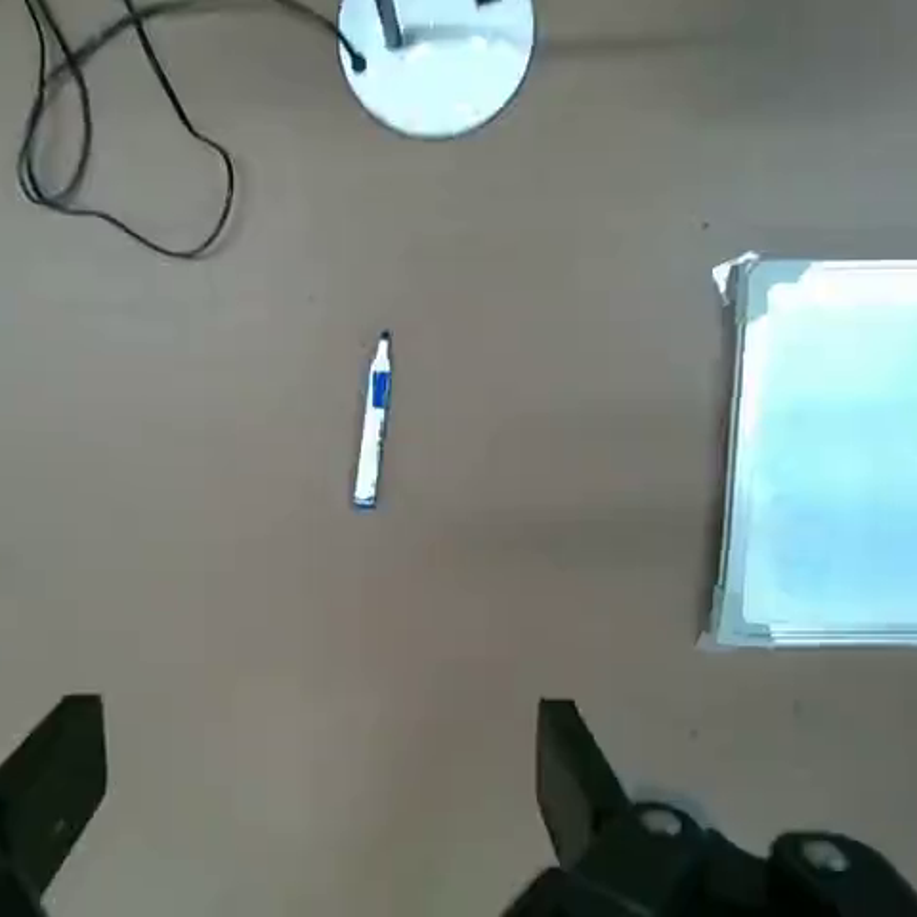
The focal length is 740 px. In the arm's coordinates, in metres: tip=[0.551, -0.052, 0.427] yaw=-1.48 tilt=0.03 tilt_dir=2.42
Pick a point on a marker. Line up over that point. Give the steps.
Marker: at (371, 423)
Going straight down, the gripper lands at: (375, 453)
Error right in the picture ≈ -0.003 m
Error up in the picture ≈ 0.023 m
Picture right, in the arm's axes = (cos(yaw), sin(yaw)) = (cos(-1.48), sin(-1.48)) = (0.091, -0.996)
Picture up, in the arm's axes = (-sin(yaw), cos(yaw)) = (0.996, 0.091)
Move = error right * picture right + error up * picture up = -0.003 * (0.091, -0.996) + 0.023 * (0.996, 0.091) = (0.023, 0.005) m
Goal = tip + move = (0.551, -0.052) + (0.023, 0.005) = (0.574, -0.047) m
Length of the move = sqrt(0.023^2 + 0.005^2) = 0.024 m
Already lined up (within 0.02 m)? 0.024 >= 0.02, so no
